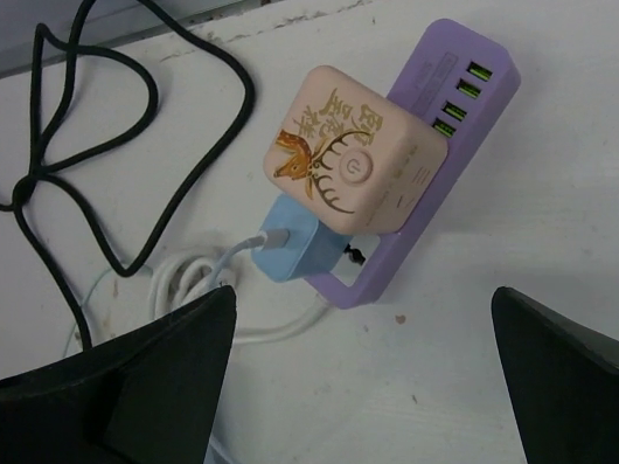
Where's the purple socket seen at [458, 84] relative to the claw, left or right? Right
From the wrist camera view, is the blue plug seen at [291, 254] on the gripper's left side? Yes
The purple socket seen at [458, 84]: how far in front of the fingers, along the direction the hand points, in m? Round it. 0.12 metres
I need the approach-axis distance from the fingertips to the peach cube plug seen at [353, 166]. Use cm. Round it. 6 centimetres
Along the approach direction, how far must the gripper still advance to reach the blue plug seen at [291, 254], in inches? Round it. 2 inches
